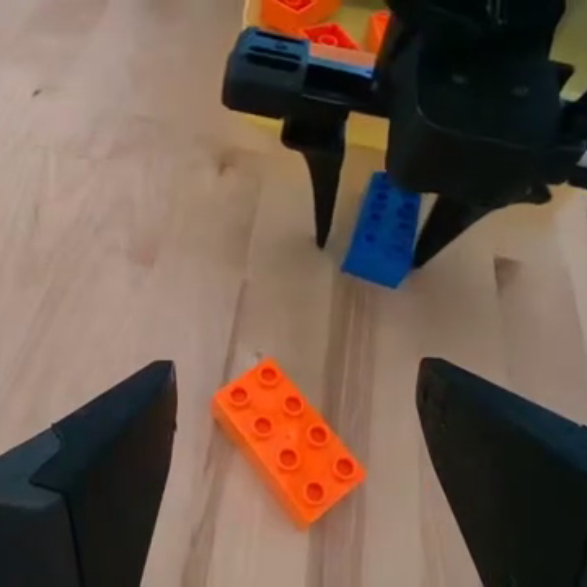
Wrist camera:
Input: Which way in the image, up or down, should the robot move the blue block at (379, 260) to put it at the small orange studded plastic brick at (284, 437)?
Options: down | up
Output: down
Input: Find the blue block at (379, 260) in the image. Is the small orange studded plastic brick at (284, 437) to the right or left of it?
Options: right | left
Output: left
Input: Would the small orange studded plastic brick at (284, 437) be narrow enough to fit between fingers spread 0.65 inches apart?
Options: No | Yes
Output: No
